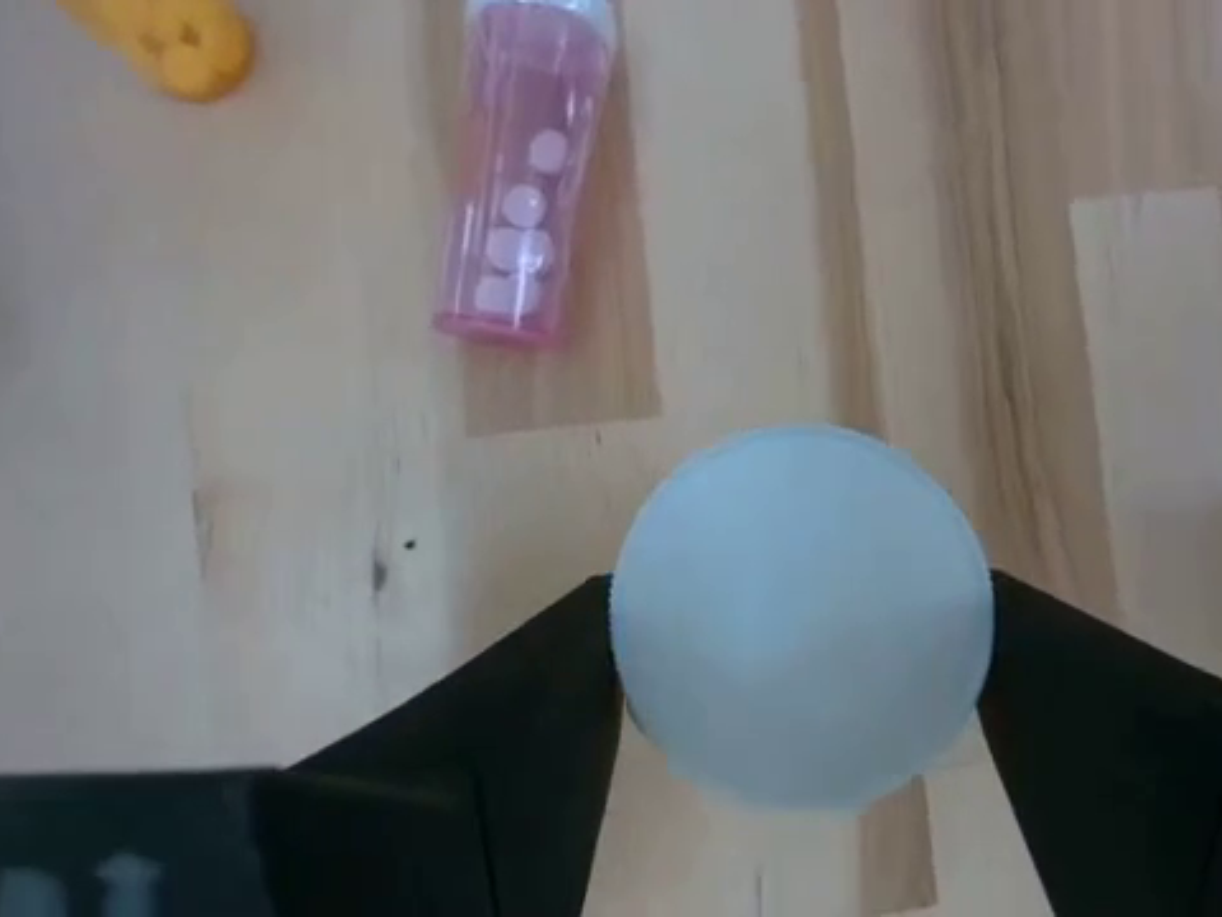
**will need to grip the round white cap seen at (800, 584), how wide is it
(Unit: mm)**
The width across the round white cap seen at (800, 584) works out to 43 mm.

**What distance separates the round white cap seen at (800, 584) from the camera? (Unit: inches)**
From the lens, the round white cap seen at (800, 584) is about 3.7 in away.

